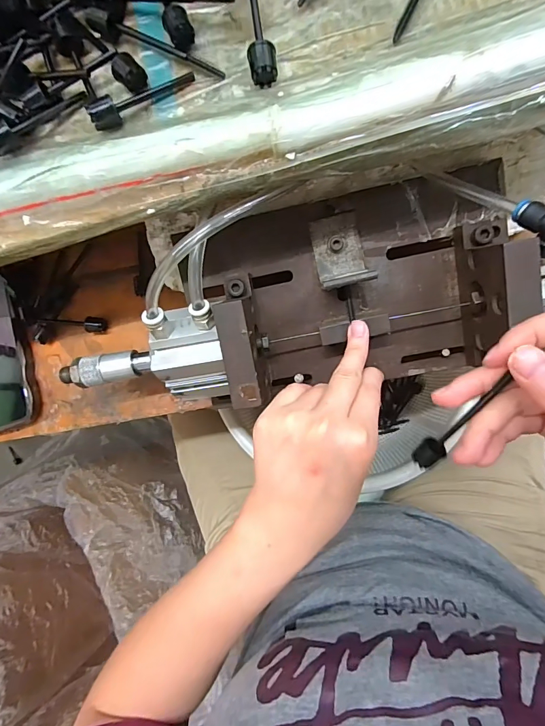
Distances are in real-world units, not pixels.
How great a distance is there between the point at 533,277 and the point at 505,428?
9.0cm

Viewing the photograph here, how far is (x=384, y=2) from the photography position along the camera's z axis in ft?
0.694

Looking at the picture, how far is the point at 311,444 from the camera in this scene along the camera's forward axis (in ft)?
0.677

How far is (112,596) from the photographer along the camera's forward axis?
0.606 metres

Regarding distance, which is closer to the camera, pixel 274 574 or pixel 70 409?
pixel 274 574

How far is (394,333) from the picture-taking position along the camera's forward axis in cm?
30.3

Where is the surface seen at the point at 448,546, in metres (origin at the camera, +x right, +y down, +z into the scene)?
(0.156, 0.163, 0.336)

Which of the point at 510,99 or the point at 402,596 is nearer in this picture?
the point at 510,99

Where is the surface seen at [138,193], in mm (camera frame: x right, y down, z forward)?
(-76, -97, 216)

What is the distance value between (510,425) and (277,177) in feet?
0.612

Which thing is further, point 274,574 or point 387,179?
point 387,179

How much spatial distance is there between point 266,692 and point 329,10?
14.86 inches

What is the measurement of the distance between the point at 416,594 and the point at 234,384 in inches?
8.25

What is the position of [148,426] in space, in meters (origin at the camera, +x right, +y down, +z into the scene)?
(-0.278, 0.142, 0.852)

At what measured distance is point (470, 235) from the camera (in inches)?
10.39

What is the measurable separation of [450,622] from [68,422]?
0.347m

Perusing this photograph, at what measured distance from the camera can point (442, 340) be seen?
11.87 inches

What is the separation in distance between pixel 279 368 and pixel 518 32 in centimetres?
24.0

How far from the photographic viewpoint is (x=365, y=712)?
183 mm

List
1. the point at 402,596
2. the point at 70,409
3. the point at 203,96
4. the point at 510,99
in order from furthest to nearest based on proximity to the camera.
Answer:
1. the point at 70,409
2. the point at 402,596
3. the point at 203,96
4. the point at 510,99

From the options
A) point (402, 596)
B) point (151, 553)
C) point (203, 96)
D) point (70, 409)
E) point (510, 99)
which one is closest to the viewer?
point (510, 99)

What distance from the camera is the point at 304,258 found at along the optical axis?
293 millimetres

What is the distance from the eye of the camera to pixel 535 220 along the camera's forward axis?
218mm
